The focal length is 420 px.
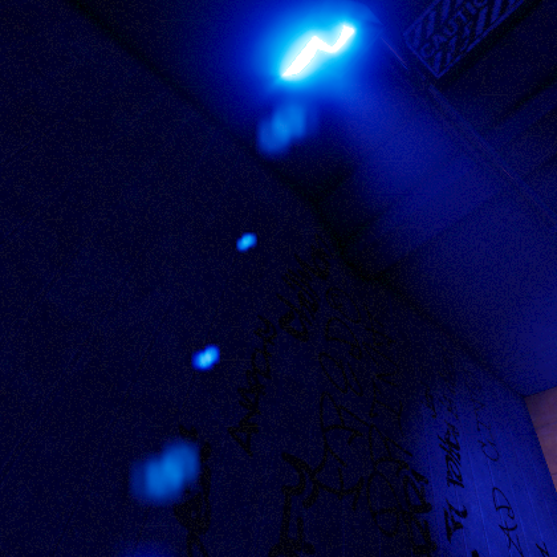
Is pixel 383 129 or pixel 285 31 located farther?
pixel 383 129

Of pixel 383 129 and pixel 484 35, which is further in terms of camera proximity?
pixel 383 129

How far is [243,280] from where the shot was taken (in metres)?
3.88

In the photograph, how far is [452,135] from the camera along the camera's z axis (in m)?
3.84

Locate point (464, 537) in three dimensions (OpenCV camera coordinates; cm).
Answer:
(166, 236, 400)

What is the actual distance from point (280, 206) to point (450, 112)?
2069 mm

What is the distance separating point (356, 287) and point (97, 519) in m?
3.93

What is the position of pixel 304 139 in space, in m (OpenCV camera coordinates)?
(0.28, -1.68, 5.29)

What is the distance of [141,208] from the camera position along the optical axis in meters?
3.48

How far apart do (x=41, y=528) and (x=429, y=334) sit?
17.0 feet

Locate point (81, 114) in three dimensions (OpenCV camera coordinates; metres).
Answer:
(-1.75, -1.45, 3.62)

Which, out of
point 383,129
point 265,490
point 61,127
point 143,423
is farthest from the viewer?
point 383,129

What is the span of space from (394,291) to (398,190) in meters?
1.48

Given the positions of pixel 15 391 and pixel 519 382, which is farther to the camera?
pixel 519 382

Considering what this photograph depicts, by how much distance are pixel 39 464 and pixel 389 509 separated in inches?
109

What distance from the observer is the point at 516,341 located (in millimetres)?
6309

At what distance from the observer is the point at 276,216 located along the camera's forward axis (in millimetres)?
4954

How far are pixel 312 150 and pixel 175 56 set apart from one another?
76.0 inches

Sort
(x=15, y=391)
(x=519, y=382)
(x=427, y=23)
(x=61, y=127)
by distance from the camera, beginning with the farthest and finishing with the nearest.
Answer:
(x=519, y=382), (x=427, y=23), (x=61, y=127), (x=15, y=391)

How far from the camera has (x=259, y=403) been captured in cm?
318

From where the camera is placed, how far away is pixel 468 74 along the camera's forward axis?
4.64 metres

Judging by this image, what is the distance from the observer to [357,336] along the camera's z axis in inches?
185

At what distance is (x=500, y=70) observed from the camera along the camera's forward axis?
4479 millimetres
